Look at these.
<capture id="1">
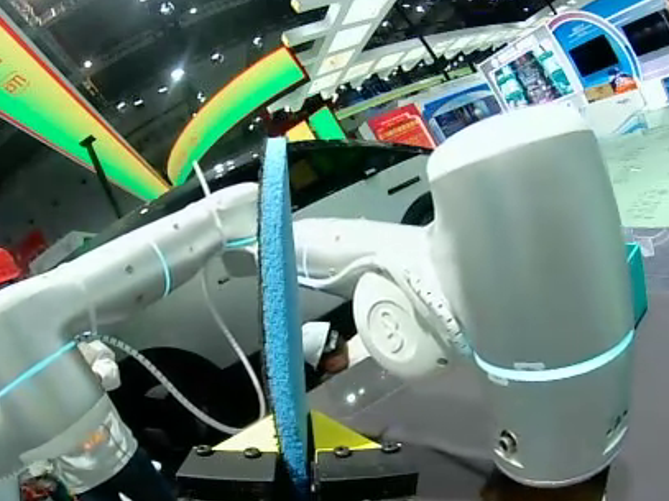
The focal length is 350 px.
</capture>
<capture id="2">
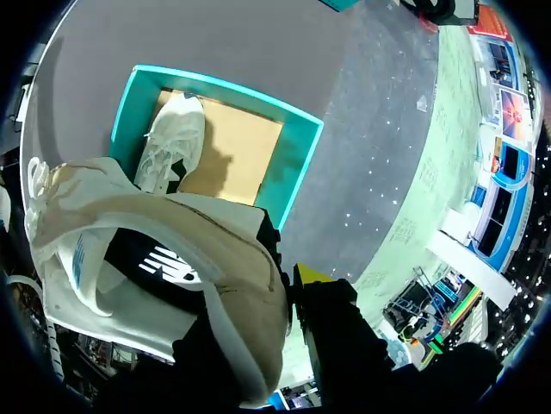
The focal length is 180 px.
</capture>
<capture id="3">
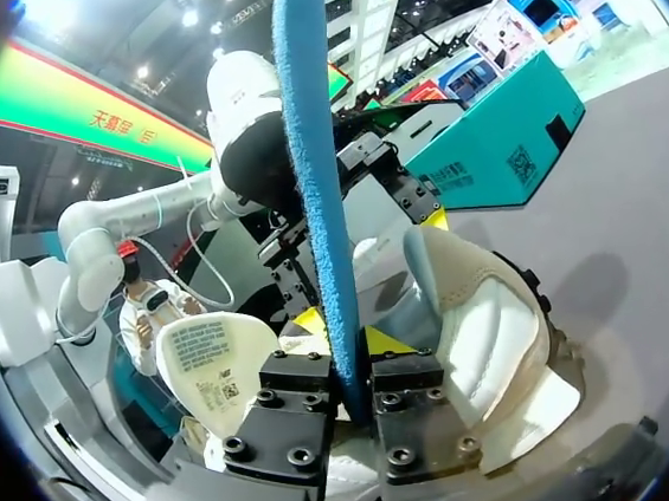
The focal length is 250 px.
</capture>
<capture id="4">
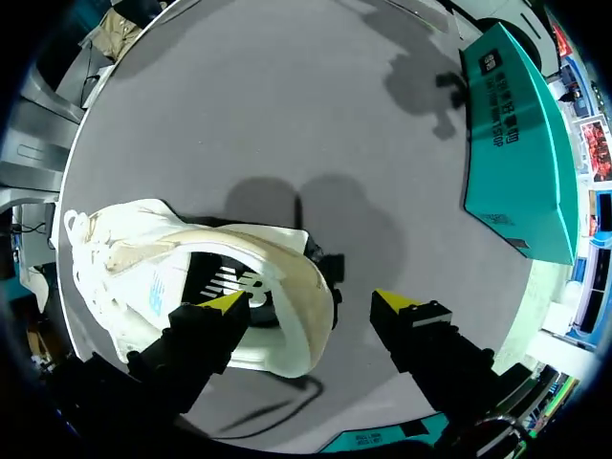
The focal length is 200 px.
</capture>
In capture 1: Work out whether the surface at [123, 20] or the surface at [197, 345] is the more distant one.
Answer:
surface at [123, 20]
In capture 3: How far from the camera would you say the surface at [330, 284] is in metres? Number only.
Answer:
0.07
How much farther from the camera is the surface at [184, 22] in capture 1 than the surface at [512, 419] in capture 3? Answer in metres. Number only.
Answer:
4.76
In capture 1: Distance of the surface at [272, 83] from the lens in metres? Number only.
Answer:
6.52
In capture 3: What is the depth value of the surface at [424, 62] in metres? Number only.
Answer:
5.91
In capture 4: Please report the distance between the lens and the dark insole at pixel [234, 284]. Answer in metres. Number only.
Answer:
0.14
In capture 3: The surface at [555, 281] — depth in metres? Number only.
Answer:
0.14
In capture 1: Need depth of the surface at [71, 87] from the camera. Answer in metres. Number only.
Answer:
4.10
